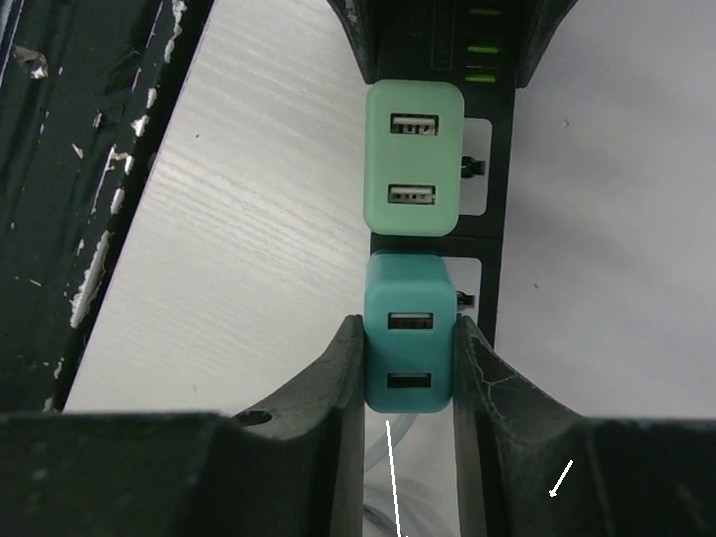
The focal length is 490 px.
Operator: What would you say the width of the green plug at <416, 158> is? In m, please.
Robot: Around 0.025 m, I'd say.
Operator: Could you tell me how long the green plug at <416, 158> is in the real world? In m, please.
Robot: close to 0.040 m
